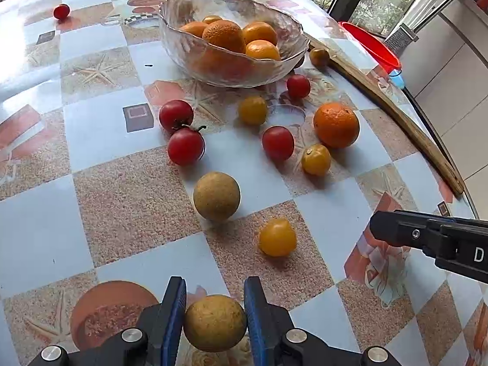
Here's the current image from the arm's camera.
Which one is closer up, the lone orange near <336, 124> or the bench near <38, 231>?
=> bench
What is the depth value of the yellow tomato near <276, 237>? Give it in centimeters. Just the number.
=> 15
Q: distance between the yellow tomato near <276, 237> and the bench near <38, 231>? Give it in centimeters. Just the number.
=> 14
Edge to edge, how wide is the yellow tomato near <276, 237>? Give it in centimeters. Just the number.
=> 2
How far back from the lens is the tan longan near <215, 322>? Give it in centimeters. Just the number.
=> 10
